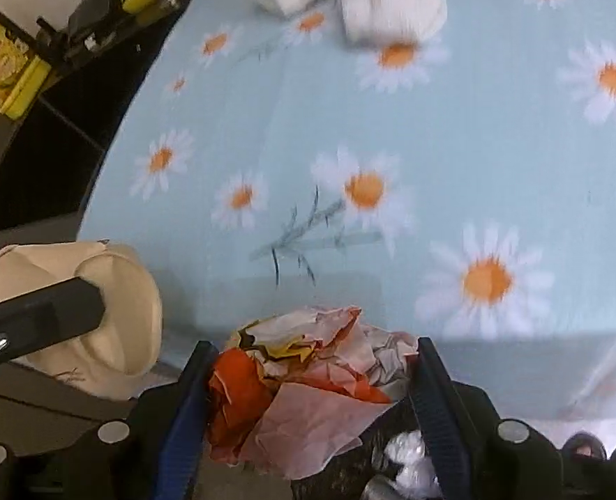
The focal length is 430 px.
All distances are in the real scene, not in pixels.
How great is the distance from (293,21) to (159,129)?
142 mm

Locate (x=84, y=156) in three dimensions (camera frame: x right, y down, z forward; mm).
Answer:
(-430, -180, 732)

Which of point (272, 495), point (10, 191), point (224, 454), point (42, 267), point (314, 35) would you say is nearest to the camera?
point (224, 454)

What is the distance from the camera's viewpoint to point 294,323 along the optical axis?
4.60 inches

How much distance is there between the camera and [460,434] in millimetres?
76

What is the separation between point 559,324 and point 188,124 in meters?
0.284

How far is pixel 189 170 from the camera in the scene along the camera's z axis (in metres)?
0.284

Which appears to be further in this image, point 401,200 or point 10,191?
point 10,191

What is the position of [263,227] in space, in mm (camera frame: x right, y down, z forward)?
(-24, -12, 229)

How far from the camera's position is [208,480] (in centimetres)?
109.9

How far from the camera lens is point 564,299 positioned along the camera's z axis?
0.144m

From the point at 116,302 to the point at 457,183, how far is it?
0.153m

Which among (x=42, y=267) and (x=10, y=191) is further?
(x=10, y=191)

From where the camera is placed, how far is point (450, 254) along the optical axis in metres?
0.175

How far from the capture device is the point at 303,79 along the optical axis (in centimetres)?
27.2

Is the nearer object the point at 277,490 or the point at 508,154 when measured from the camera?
the point at 508,154

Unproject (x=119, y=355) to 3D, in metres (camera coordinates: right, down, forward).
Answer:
(-0.068, 0.038, 0.141)

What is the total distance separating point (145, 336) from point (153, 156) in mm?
206

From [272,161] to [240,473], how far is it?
1.074m

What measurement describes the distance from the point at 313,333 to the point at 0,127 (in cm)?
80.2

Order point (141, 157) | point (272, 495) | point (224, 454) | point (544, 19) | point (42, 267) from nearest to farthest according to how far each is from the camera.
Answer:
point (224, 454), point (42, 267), point (544, 19), point (141, 157), point (272, 495)

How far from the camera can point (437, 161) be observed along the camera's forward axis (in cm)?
19.7

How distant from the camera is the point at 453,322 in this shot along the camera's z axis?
6.39 inches
